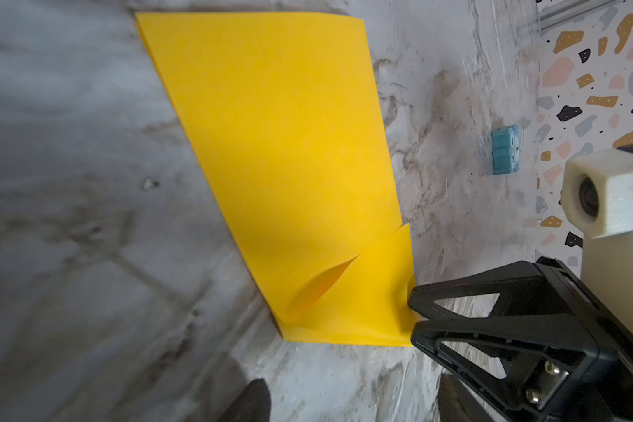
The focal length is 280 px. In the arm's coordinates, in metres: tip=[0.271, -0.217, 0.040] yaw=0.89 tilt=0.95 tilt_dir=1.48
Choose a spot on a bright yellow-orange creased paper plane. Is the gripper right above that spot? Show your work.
Bright yellow-orange creased paper plane: at (268, 78)
Going straight down, the gripper lands at: (293, 369)
Error right in the picture ≈ -0.014 m
Error up in the picture ≈ 0.106 m
Picture right, in the arm's axes = (cos(yaw), sin(yaw)) = (cos(0.89), sin(0.89)) = (0.629, 0.777)
Picture up, in the arm's axes = (-sin(yaw), cos(yaw)) = (-0.777, 0.629)
Move = error right × picture right + error up × picture up = -0.014 × (0.629, 0.777) + 0.106 × (-0.777, 0.629) = (-0.091, 0.056) m
Target = tip + move = (0.271, -0.217) + (-0.091, 0.056) = (0.180, -0.161) m
Distance to move = √((-0.091)² + 0.056²) = 0.107 m
Lined up (within 0.02 m)? 0.107 ≥ 0.02, so no
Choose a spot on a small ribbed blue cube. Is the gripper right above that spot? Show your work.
Small ribbed blue cube: at (507, 135)
Going straight down, the gripper lands at: (293, 369)
Error right in the picture ≈ 0.287 m
Error up in the picture ≈ 0.163 m
Picture right, in the arm's axes = (cos(yaw), sin(yaw)) = (cos(0.89), sin(0.89)) = (0.629, 0.777)
Picture up, in the arm's axes = (-sin(yaw), cos(yaw)) = (-0.777, 0.629)
Move = error right × picture right + error up × picture up = 0.287 × (0.629, 0.777) + 0.163 × (-0.777, 0.629) = (0.054, 0.326) m
Target = tip + move = (0.271, -0.217) + (0.054, 0.326) = (0.325, 0.109) m
Distance to move = √(0.054² + 0.326²) = 0.330 m
Lined up (within 0.02 m)? 0.330 ≥ 0.02, so no
